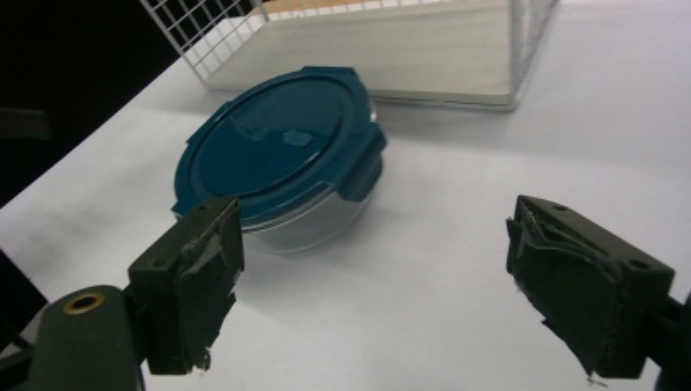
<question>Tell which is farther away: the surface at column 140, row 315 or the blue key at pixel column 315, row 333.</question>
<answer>No blue key in this image</answer>
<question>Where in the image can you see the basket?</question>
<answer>column 367, row 49</answer>
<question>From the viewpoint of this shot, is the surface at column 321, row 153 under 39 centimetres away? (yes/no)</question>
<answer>Yes</answer>
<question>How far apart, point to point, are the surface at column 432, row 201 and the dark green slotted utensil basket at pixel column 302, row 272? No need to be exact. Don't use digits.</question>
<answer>Dark green slotted utensil basket not visible</answer>
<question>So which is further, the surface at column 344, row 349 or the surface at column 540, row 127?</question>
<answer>The surface at column 540, row 127</answer>
